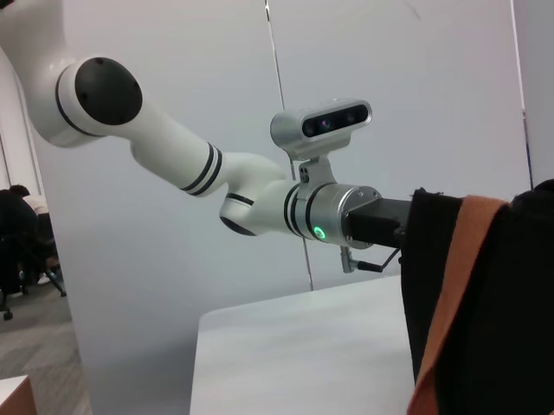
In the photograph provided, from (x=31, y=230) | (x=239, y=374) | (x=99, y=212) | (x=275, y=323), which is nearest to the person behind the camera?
(x=239, y=374)

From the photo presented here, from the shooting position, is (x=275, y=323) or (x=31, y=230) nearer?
(x=275, y=323)

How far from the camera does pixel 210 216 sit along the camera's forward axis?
870mm

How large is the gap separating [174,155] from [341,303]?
1.231ft

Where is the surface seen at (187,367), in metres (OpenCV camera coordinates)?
(-0.161, 0.269, 0.891)

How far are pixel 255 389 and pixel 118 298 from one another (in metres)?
0.410

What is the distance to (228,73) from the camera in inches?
33.51

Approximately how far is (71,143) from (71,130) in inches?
1.04

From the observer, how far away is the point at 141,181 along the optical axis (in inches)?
33.50

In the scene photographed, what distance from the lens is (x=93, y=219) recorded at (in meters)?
0.848

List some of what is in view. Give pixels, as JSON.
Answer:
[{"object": "strap", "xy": [450, 285]}]

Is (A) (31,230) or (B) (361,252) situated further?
(A) (31,230)

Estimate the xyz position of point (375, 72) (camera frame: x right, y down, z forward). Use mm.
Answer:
(154, -228, 877)

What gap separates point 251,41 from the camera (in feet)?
2.787

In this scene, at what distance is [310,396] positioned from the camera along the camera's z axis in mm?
505

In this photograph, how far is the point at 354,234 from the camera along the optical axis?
478 mm

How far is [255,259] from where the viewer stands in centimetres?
88.7

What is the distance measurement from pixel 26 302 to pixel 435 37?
408.3cm
